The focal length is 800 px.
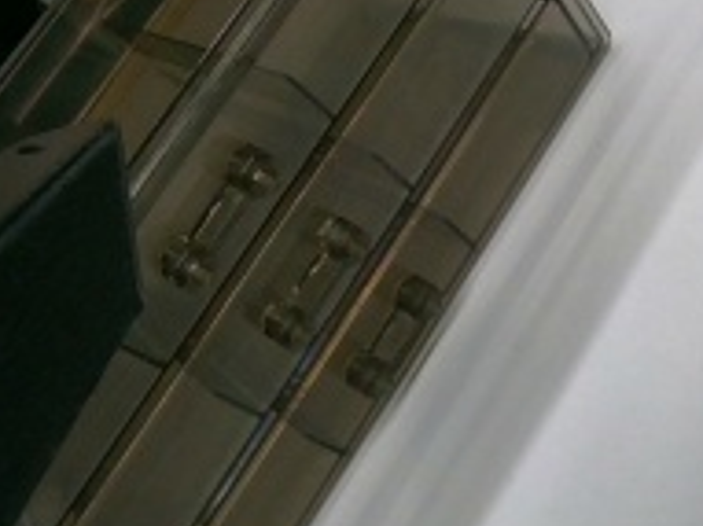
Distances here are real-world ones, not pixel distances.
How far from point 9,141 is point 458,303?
0.525 ft

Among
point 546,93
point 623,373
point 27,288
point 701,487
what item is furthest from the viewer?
point 546,93

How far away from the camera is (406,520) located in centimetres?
22.3

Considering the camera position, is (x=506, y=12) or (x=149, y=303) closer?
(x=149, y=303)

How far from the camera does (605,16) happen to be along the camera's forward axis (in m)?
0.26

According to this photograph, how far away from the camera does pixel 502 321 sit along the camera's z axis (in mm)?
231

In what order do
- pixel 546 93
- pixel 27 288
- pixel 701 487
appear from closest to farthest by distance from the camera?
pixel 27 288 → pixel 701 487 → pixel 546 93

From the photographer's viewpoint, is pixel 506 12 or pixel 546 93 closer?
pixel 506 12

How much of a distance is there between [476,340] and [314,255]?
5.8 cm

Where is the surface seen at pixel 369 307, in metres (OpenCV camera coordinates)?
(0.006, 0.012, 0.226)

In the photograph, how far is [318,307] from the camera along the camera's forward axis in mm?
215

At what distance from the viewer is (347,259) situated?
21.6 centimetres

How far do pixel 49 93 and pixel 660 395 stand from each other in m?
0.22

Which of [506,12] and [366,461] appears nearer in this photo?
[506,12]

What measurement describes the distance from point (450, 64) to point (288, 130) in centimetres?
5.3

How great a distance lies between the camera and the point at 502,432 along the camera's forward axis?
21.6 cm

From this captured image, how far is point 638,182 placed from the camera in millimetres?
222

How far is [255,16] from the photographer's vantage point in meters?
0.18

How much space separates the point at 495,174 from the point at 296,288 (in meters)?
0.07

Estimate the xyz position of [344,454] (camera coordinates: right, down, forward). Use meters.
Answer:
(-0.001, 0.056, 0.241)

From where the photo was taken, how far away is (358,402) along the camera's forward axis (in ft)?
0.78

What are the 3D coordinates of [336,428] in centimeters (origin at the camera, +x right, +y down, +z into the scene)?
(-0.4, 4.7, 23.5)
